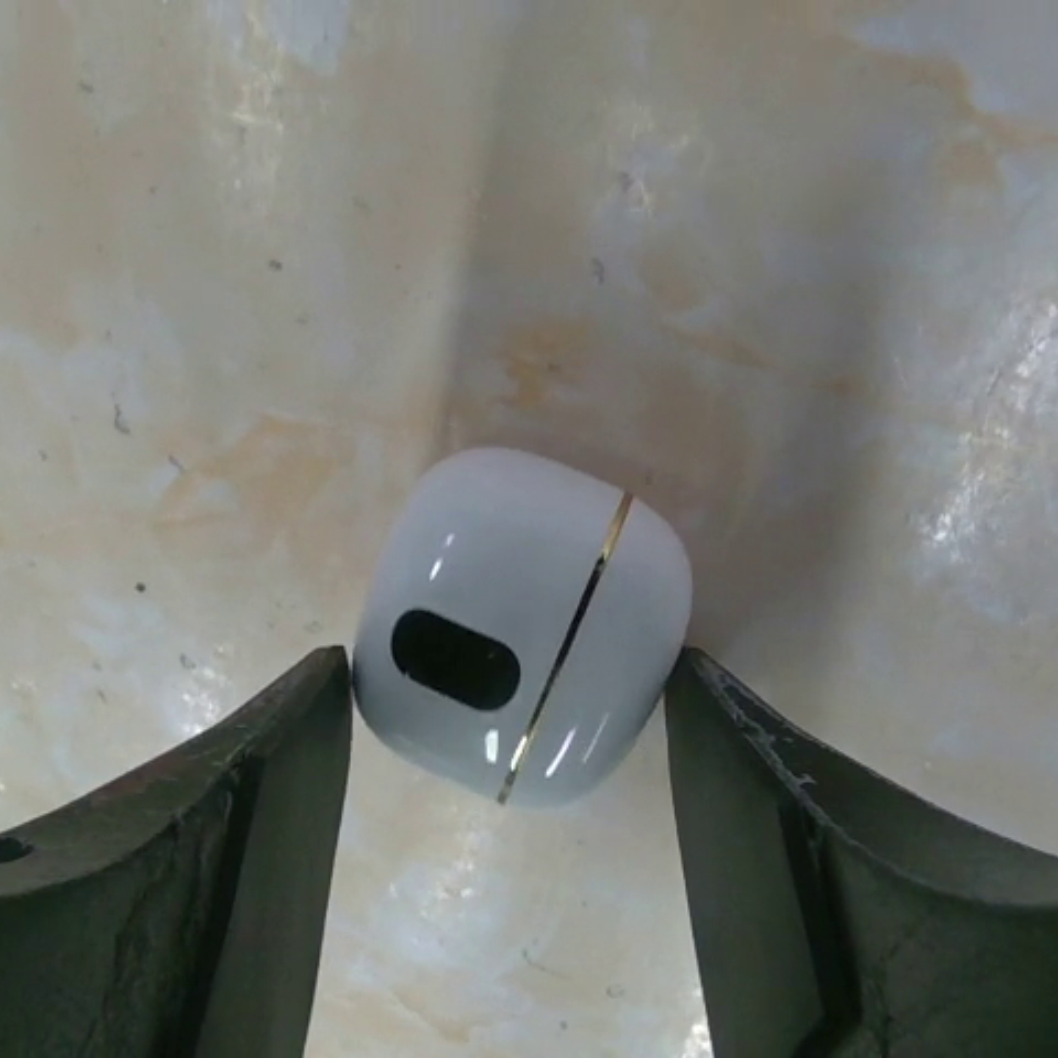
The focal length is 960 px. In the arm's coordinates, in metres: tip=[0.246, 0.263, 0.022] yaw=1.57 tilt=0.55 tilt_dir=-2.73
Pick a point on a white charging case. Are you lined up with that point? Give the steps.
White charging case: pixel (523, 627)
Where the gripper would land: (508, 667)
Offset right in the image: about 0.007 m
Offset up in the image: about 0.016 m
Image right, in the arm's axes = (cos(yaw), sin(yaw)) = (cos(1.57), sin(1.57)) = (0.001, 1.000)
Image up, in the arm's axes = (-sin(yaw), cos(yaw)) = (-1.000, 0.001)
Move = offset right * image right + offset up * image up = 0.007 * (0.001, 1.000) + 0.016 * (-1.000, 0.001) = (-0.016, 0.007) m
New position = tip + move = (0.246, 0.263) + (-0.016, 0.007) = (0.230, 0.270) m
Distance to move = sqrt((-0.016)^2 + 0.007^2) = 0.017 m
Lined up (within 0.02 m)? 0.017 < 0.02, so yes
